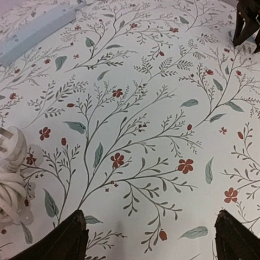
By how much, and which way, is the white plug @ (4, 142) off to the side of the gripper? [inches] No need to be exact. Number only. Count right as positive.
-6

